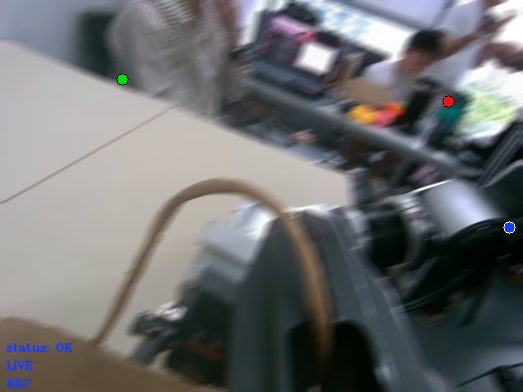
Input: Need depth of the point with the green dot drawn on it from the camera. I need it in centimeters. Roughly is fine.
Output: About 101 centimeters.
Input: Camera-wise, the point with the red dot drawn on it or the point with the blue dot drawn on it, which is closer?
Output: The point with the blue dot drawn on it.
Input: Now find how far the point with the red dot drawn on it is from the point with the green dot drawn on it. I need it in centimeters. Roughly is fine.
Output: About 117 centimeters.
